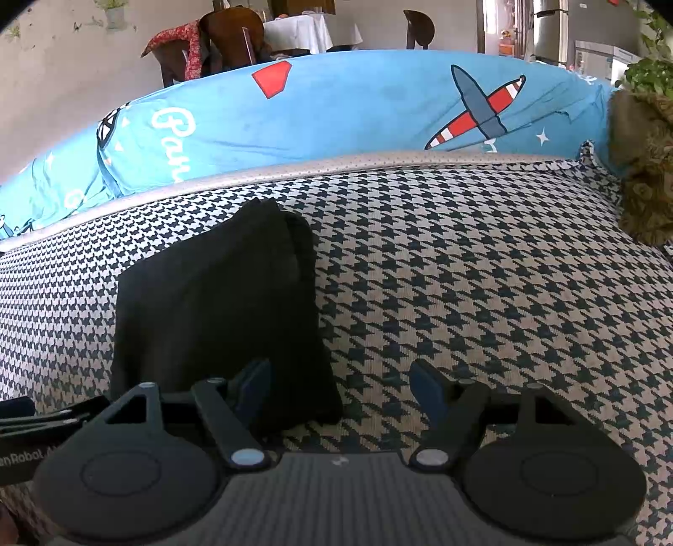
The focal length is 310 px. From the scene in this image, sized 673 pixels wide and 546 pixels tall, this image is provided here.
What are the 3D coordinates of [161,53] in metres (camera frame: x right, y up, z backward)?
(-0.985, 1.326, -1.145)

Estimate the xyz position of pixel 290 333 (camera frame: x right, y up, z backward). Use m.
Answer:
(-0.031, -0.027, -0.199)

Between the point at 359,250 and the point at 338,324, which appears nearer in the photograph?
the point at 338,324

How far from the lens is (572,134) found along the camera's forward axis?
36.5cm

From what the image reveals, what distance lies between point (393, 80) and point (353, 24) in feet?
7.191

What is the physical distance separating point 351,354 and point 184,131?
436 mm

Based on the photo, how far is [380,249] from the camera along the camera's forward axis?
0.958ft

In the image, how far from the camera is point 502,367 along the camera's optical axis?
0.638 ft

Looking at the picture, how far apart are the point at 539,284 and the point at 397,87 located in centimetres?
33.0

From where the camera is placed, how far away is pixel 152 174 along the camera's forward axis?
44.2 cm

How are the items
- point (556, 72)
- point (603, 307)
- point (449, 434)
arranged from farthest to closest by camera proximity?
1. point (556, 72)
2. point (603, 307)
3. point (449, 434)

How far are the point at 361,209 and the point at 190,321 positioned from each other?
21.6cm

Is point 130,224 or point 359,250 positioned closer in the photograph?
point 359,250

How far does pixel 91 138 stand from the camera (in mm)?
399

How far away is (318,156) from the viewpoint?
430 mm

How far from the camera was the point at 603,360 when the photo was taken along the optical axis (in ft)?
0.574

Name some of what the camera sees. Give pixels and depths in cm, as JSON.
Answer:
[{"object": "bright blue sheet", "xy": [336, 113], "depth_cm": 39.8}]

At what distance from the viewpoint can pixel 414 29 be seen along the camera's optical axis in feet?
5.443
